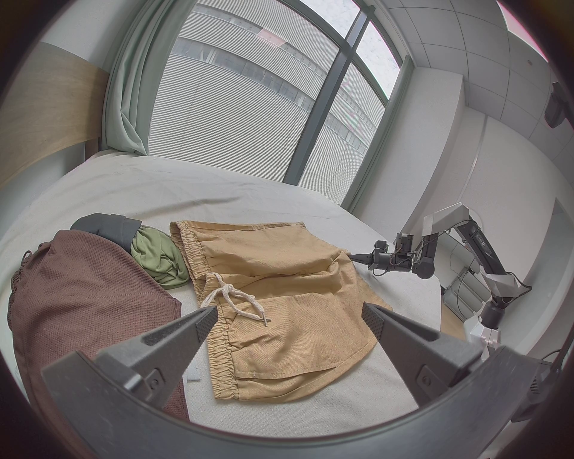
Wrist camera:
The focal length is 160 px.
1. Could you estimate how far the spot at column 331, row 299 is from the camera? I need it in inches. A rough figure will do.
about 13 in
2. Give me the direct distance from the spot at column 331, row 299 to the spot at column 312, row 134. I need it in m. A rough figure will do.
about 1.44 m
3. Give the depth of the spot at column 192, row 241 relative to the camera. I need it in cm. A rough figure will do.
about 25 cm
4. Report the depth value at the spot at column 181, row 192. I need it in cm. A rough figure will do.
about 47 cm
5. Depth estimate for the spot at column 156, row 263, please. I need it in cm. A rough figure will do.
about 20 cm
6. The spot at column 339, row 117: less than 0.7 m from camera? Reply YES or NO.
NO
